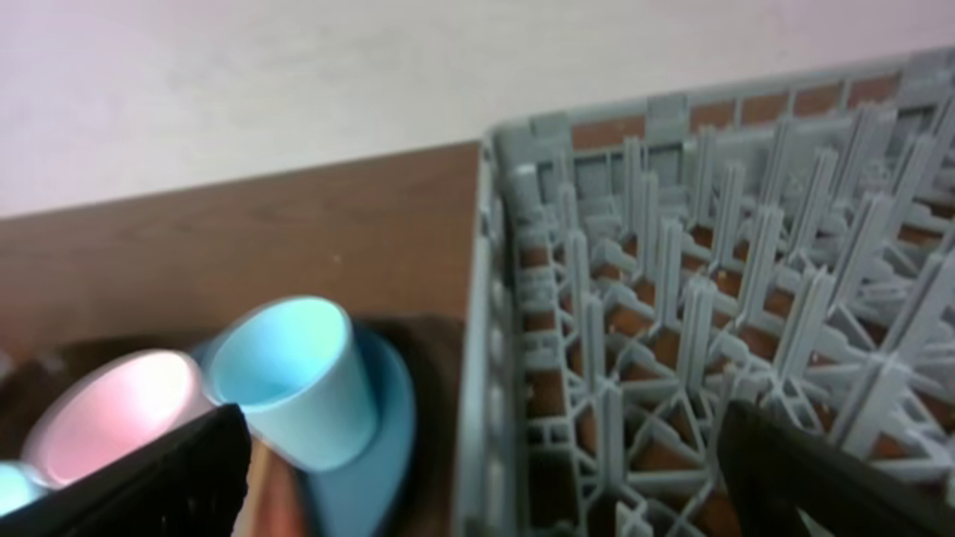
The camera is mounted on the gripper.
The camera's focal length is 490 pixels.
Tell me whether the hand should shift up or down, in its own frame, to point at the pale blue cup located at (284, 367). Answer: down
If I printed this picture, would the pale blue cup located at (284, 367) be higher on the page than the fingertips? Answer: yes
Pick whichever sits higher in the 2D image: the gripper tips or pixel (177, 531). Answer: the gripper tips
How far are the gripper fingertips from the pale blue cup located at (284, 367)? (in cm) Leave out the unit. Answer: 22.7
